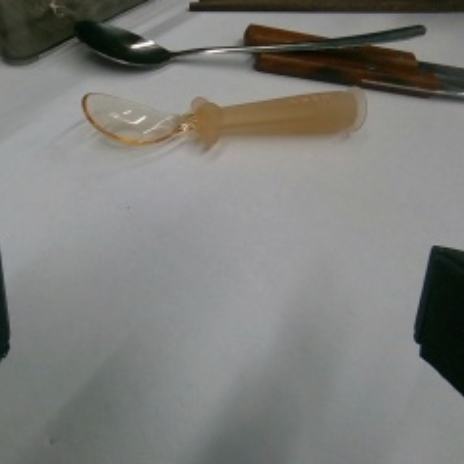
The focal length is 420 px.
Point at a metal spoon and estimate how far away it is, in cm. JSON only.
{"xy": [120, 45], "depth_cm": 21.1}
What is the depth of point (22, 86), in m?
0.204
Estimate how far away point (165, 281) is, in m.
0.148
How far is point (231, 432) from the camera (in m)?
0.120
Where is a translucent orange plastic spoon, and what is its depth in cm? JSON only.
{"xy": [329, 111], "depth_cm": 19.3}
